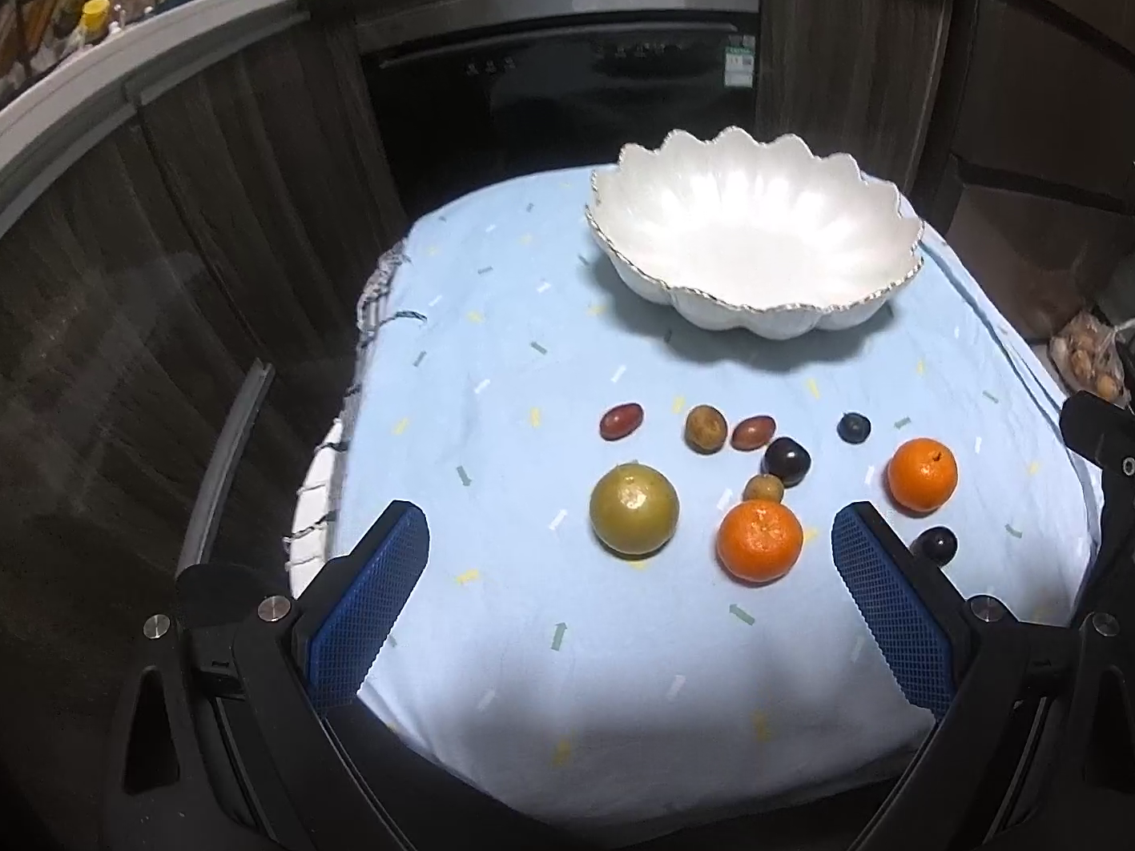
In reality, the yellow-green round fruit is 48 mm wide.
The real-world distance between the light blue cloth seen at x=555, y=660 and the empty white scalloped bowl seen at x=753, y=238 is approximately 386 mm.
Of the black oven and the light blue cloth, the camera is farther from the black oven.
